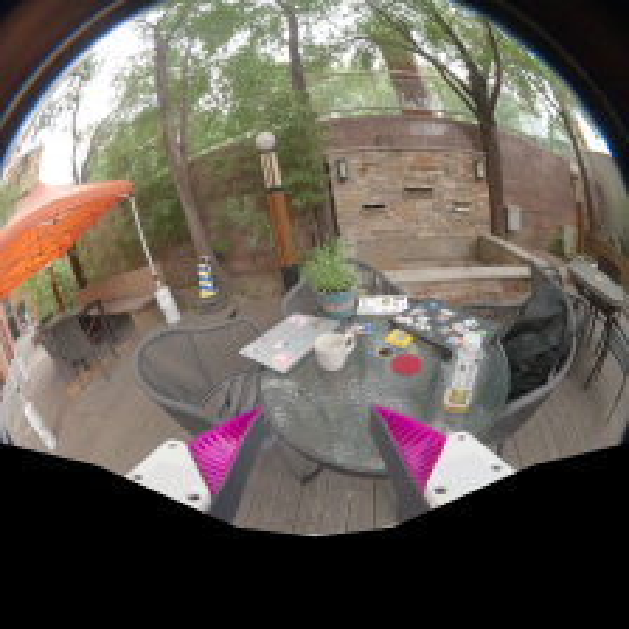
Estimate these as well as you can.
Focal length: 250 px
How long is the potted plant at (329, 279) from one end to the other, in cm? 29.6
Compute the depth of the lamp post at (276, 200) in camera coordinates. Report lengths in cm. 255.7
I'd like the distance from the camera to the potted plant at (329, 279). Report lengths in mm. 909
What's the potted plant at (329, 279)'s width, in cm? 17.0
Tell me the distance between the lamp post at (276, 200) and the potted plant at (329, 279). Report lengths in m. 2.070
